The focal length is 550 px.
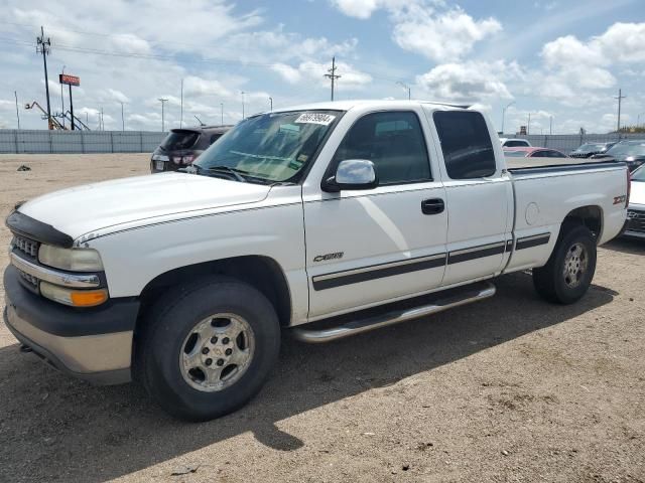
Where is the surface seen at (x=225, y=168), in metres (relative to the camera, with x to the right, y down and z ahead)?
(-0.71, -0.54, 4.04)

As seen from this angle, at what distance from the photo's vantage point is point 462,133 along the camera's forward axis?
457 cm

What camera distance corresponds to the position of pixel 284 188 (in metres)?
3.51

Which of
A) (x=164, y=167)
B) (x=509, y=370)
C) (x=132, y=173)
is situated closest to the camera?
(x=509, y=370)

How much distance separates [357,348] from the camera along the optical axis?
178 inches

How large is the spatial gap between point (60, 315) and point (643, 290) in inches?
236

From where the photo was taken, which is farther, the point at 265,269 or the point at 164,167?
the point at 164,167

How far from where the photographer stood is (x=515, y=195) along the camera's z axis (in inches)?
186

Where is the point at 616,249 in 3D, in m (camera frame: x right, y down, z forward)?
(4.55, 0.12, 8.55)

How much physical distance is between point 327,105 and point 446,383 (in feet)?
7.36

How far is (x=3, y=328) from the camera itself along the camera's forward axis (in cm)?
471

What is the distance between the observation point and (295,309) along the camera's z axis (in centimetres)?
359

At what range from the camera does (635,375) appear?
4031mm

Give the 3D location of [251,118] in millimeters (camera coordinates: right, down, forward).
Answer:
(-606, -1052, 4699)

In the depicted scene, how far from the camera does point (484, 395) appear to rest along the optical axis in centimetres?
371

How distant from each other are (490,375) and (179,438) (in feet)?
7.26

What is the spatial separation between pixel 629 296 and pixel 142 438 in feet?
17.1

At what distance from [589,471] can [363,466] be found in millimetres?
1188

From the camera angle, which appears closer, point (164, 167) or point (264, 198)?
point (264, 198)

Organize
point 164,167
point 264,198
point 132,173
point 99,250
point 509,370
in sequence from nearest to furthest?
1. point 99,250
2. point 264,198
3. point 509,370
4. point 164,167
5. point 132,173

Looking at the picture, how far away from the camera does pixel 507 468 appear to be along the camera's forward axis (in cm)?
292

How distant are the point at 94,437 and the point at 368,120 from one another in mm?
2732
